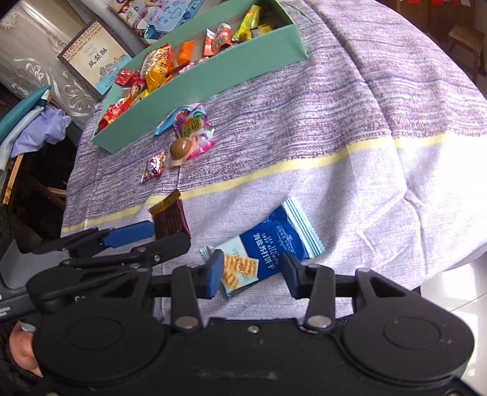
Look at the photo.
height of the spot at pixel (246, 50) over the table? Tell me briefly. It's 4.4 centimetres up.
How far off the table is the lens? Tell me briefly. The camera is at 18.1 centimetres.
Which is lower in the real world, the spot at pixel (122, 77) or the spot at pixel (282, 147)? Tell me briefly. It's the spot at pixel (282, 147).
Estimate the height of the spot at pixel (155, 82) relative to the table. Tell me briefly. Its height is 3.2 centimetres.
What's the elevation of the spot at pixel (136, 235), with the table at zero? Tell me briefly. It's 3.5 centimetres up.
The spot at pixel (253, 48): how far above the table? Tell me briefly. Its height is 4.3 centimetres.
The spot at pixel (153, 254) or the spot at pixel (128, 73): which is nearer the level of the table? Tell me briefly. It's the spot at pixel (128, 73).
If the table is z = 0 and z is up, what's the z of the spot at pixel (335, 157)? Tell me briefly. It's 0.0 centimetres up.
